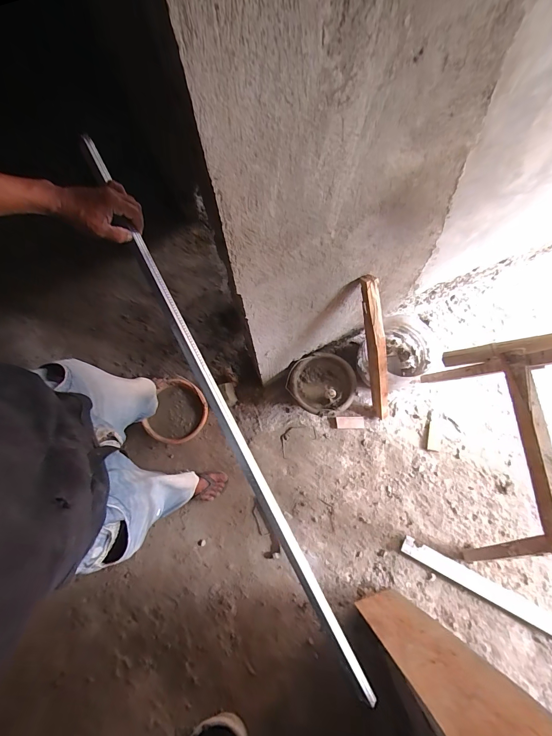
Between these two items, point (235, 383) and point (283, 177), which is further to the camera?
point (235, 383)

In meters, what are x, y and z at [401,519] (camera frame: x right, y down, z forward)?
(0.477, 0.575, 1.264)

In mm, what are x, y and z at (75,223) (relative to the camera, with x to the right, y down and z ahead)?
(-305, -221, 506)

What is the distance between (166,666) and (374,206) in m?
1.534

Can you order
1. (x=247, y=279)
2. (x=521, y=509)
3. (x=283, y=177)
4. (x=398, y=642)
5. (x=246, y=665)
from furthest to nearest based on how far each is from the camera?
(x=521, y=509), (x=246, y=665), (x=398, y=642), (x=247, y=279), (x=283, y=177)

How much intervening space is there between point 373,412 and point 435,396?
0.279 metres

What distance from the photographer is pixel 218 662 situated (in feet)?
3.701

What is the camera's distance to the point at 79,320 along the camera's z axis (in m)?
1.569

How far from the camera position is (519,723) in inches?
18.70

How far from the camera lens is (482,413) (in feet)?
4.598

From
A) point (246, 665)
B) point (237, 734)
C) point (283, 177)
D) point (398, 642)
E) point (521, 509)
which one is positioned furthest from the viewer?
point (521, 509)

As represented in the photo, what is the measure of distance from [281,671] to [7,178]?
146.2cm

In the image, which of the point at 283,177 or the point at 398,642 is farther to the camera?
the point at 398,642

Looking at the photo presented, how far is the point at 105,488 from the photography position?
19.10 inches

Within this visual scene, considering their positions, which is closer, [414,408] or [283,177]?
[283,177]

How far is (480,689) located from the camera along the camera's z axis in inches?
22.03

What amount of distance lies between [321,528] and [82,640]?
0.918 meters

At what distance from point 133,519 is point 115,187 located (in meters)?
0.567

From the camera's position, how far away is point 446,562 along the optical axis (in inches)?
46.56

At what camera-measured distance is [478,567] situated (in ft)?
3.908

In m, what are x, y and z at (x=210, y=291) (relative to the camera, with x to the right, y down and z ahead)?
(-0.303, -0.355, 1.538)

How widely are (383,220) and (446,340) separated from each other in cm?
101.7

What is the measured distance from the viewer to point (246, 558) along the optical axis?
122.1cm
